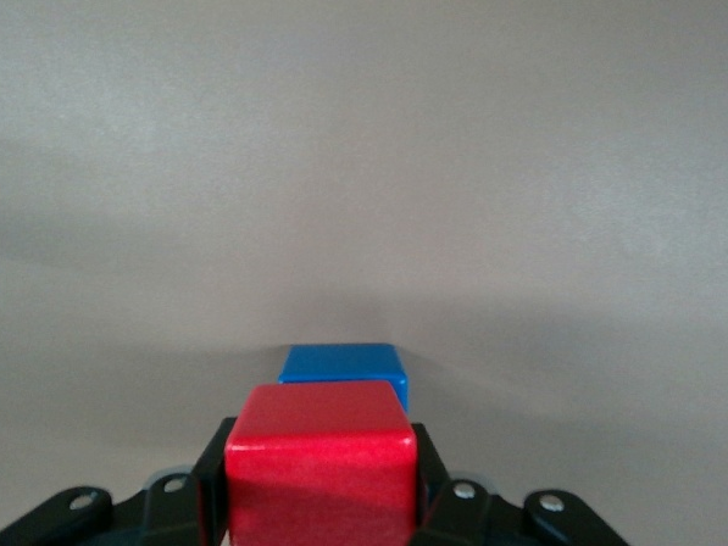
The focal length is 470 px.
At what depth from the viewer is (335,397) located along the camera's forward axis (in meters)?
0.152

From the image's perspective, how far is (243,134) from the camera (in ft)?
0.692

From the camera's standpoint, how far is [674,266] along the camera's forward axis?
22.7 centimetres

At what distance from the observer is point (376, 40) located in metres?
0.210

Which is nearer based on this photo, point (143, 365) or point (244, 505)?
point (244, 505)

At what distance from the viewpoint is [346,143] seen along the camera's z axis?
214mm

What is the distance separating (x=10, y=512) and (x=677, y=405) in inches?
12.97

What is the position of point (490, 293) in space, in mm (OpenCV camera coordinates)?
(60, 10, 224)

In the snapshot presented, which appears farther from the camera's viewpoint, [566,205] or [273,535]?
[566,205]

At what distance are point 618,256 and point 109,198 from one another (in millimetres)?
239

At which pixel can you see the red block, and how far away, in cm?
(318, 469), 12.2 cm

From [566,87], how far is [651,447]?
182mm

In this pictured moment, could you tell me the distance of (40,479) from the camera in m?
0.221

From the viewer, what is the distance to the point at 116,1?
20.3cm

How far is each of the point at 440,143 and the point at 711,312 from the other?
157 millimetres

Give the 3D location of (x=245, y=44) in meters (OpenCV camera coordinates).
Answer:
(-0.052, -0.101, 0.207)

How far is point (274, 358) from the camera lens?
0.727 feet

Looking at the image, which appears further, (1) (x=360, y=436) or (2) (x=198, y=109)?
(2) (x=198, y=109)
